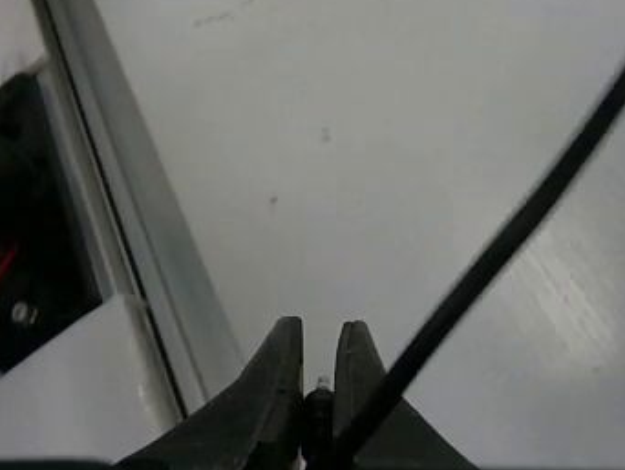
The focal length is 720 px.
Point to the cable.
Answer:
(574, 161)

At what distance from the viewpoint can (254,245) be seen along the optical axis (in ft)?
1.107

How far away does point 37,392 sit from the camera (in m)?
0.351

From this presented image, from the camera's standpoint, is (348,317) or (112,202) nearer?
(348,317)

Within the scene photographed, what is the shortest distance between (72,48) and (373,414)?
0.454 metres

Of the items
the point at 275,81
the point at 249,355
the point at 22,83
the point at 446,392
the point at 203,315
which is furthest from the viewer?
the point at 22,83

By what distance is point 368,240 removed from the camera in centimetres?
31.0

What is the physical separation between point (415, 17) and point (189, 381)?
0.204 metres

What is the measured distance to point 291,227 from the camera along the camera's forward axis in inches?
13.08

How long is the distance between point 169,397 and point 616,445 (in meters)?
0.190

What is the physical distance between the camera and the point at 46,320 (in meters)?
0.370

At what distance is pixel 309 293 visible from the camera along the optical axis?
1.026ft

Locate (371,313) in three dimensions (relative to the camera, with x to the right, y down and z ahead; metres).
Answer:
(0.025, 0.032, 0.295)

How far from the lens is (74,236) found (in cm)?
38.7

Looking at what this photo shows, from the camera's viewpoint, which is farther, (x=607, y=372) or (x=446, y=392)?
(x=446, y=392)

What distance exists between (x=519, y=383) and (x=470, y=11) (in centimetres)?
17.9

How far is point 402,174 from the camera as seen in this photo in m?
0.316

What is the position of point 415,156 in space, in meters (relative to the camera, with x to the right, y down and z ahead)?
(0.046, -0.035, 0.317)
